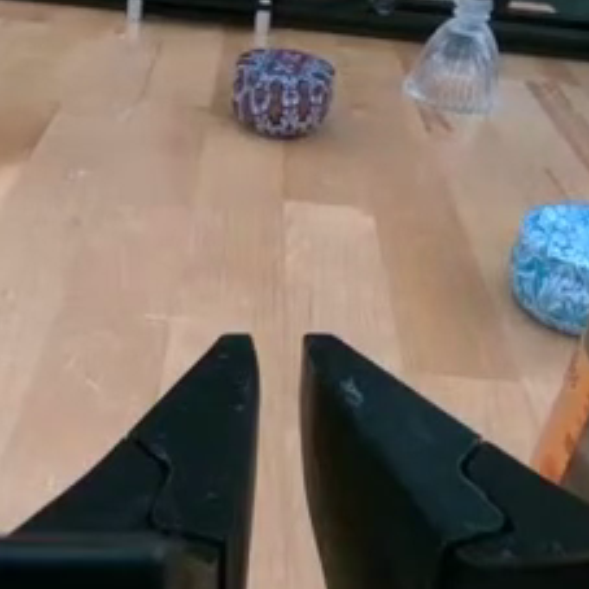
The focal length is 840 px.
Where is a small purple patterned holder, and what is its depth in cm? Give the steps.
Pixel: (281, 76)
Edges: (234, 93), (333, 93)
Apparent size = 333 - 234 = 99 px
True size ≈ 6.0 cm
Depth = focal length * true size / apparent size = 840 * 6.0 / 99 = 50.9 cm
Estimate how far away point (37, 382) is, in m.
0.32
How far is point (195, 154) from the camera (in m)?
0.50
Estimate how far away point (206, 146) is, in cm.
50.9
